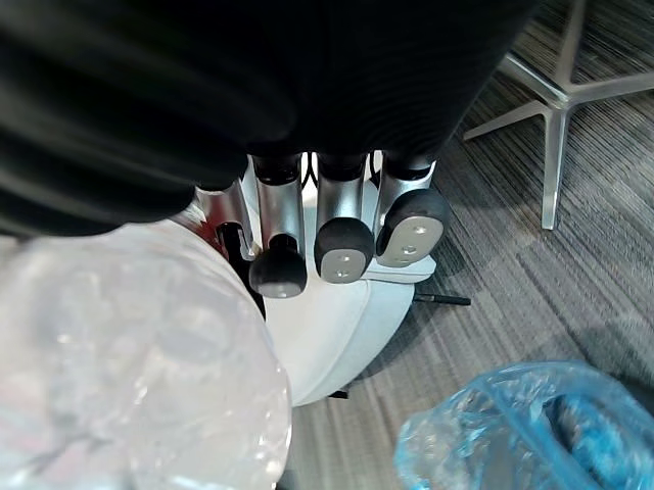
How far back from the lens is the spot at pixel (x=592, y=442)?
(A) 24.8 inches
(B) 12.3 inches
B
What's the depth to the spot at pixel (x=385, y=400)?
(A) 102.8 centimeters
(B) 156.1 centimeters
A
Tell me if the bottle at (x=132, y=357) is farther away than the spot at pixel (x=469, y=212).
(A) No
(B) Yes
A
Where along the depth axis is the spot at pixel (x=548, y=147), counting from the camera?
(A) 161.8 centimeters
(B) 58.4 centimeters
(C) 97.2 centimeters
B
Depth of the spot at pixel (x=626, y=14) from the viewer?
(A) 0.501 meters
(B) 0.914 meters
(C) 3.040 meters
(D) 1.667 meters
A
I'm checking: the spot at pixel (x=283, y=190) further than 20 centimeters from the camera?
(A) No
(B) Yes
A
